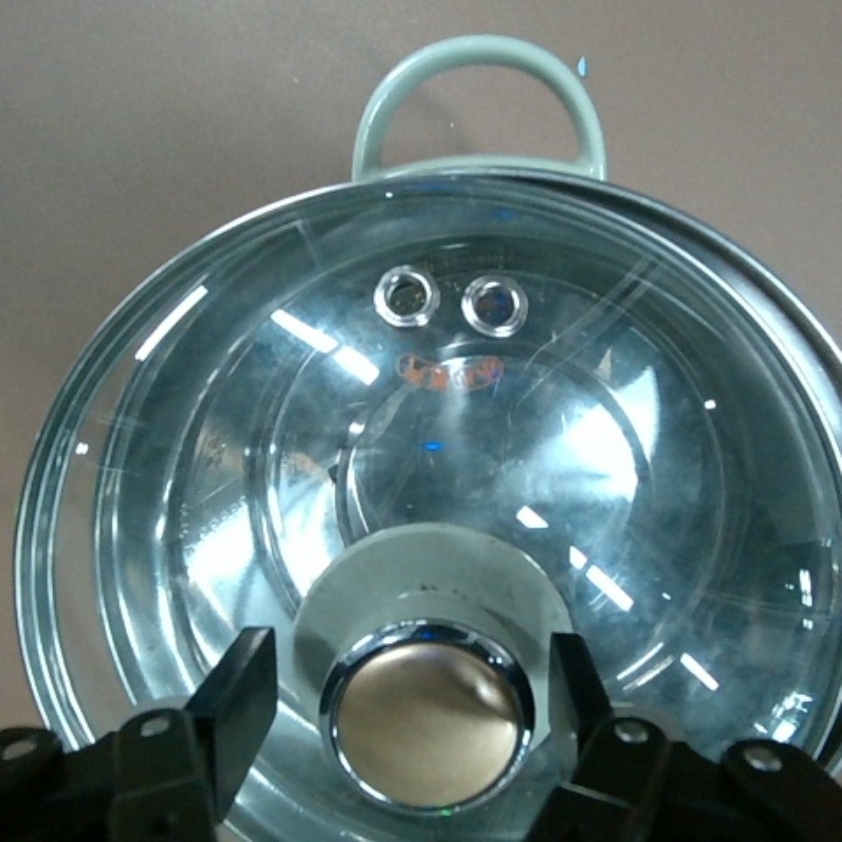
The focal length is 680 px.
the tan knob seen at (423, 716) measured width:
3.8 cm.
depth of the tan knob seen at (423, 716):
13.7 cm.
distance the tan knob seen at (423, 716) to the pale loop handle seen at (474, 88):
26.4 cm.
